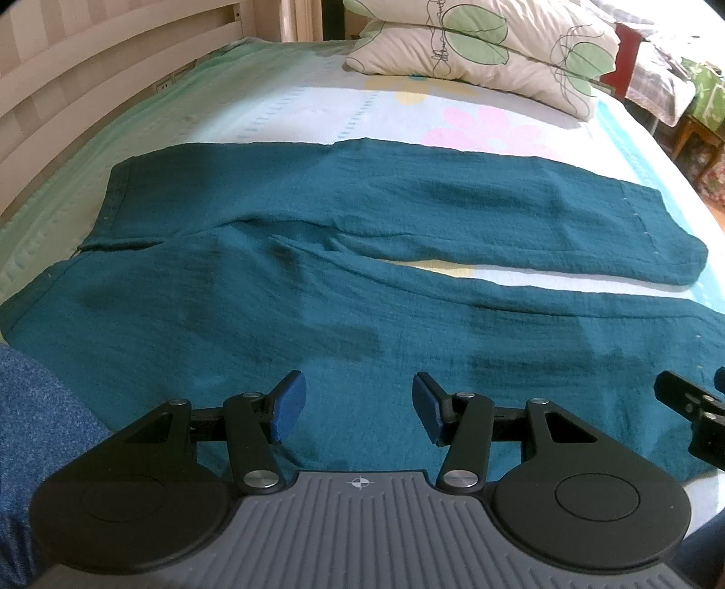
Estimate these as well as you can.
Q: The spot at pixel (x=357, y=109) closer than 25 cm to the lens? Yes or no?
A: No
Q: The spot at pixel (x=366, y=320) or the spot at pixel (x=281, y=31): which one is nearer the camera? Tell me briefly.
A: The spot at pixel (x=366, y=320) is nearer.
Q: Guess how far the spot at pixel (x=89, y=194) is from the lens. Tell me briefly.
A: The camera is 38.2 cm from the spot at pixel (x=89, y=194).
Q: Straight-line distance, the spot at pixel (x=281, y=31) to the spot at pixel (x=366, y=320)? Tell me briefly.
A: roughly 117.6 cm
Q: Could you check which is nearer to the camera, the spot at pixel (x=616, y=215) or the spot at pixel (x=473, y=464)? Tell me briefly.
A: The spot at pixel (x=473, y=464), I think.
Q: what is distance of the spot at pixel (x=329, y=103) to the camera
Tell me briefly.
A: 51.6 cm, roughly.
